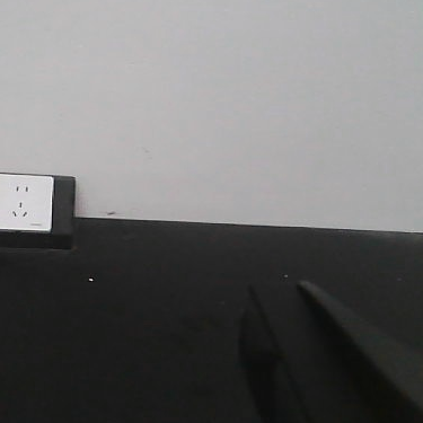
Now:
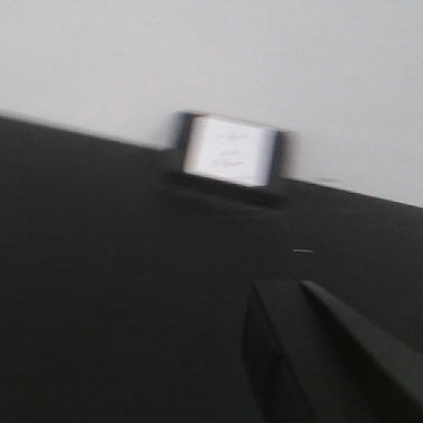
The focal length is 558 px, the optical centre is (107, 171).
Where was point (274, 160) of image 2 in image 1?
[64, 204]
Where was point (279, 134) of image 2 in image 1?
[65, 179]
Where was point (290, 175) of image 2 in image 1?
[81, 214]
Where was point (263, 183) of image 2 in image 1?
[55, 226]
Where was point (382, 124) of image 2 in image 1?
[145, 159]
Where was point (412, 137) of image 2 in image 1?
[169, 166]
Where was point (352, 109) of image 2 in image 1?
[119, 150]
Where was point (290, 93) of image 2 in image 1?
[66, 143]
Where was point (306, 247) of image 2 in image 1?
[98, 275]
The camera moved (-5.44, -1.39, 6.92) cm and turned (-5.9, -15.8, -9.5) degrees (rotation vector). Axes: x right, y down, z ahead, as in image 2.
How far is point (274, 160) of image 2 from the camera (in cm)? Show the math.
In image 1: (64, 204)
Lens distortion: small
Without the rotation = (64, 204) rotated by (5.9, 15.8, 9.5) degrees = (219, 152)
Disparity in x = 219 - 274 = -55 px
Pixels from centre = 219 - 107 = 112 px
Depth = (focal length · move right - pixels from centre · move ahead) / disparity = (558 · (-5.44) - 112 · 6.92) / (-55) = (-3035.52 - 775.04) / (-55) = -3810.56 / (-55) = 69.3 cm
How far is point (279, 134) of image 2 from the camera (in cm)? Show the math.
In image 1: (65, 179)
Lens distortion: small
Without the rotation = (65, 179) rotated by (5.9, 15.8, 9.5) degrees = (224, 127)
Disparity in x = 224 - 279 = -55 px
Pixels from centre = 224 - 107 = 117 px
Depth = (focal length · move right - pixels from centre · move ahead) / disparity = (558 · (-5.44) - 117 · 6.92) / (-55) = (-3035.52 - 809.64) / (-55) = -3845.16 / (-55) = 69.9 cm
